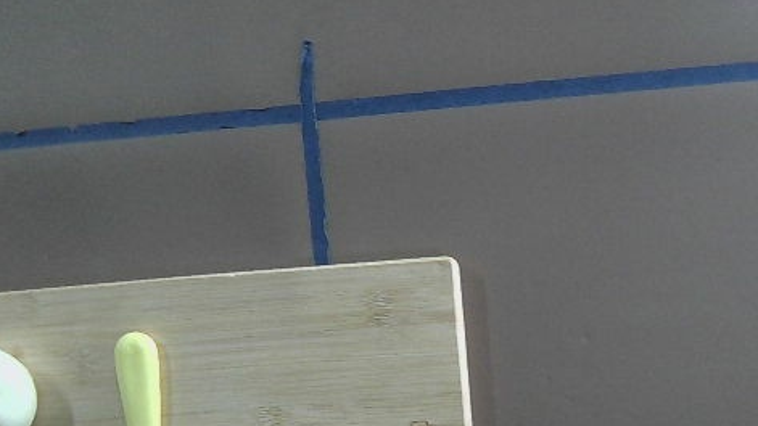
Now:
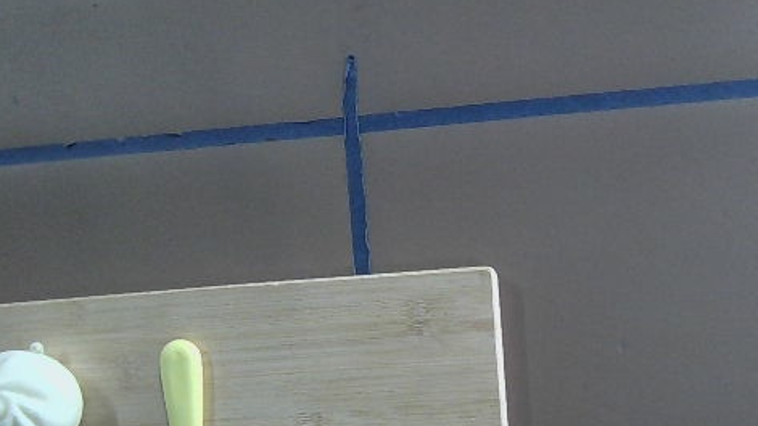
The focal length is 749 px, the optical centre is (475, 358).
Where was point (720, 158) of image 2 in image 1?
[684, 144]
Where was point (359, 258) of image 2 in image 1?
[318, 248]
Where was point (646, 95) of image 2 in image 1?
[609, 81]
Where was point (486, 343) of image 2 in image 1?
[448, 334]
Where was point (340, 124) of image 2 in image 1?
[297, 111]
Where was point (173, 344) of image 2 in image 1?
[127, 337]
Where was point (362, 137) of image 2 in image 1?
[320, 125]
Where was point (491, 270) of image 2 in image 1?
[452, 261]
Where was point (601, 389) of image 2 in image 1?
[565, 381]
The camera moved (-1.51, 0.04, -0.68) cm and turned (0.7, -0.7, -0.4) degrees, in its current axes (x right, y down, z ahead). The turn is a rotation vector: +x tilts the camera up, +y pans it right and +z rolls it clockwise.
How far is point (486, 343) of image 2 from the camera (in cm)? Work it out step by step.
Same point in image 1: (448, 334)
Lens distortion: small
Corrected for the turn = (448, 334) rotated by (-0.7, 0.7, 0.4) degrees = (457, 343)
Parallax in x = 457 - 486 = -29 px
Pixels from centre = 457 - 475 = -18 px
Depth = (focal length × move right - pixels from centre × move ahead) / parallax = (749 × (-1.51) - (-18) × (-0.68)) / (-29) = (-1130.99 - 12.24) / (-29) = -1143.23 / (-29) = 39.4 cm
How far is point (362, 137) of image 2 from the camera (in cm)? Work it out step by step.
Same point in image 1: (320, 125)
Lens distortion: small
Corrected for the turn = (320, 125) rotated by (-0.7, 0.7, 0.4) degrees = (332, 135)
Parallax in x = 332 - 362 = -30 px
Pixels from centre = 332 - 475 = -143 px
Depth = (focal length × move right - pixels from centre × move ahead) / parallax = (749 × (-1.51) - (-143) × (-0.68)) / (-30) = (-1130.99 - 97.24) / (-30) = -1228.23 / (-30) = 40.9 cm
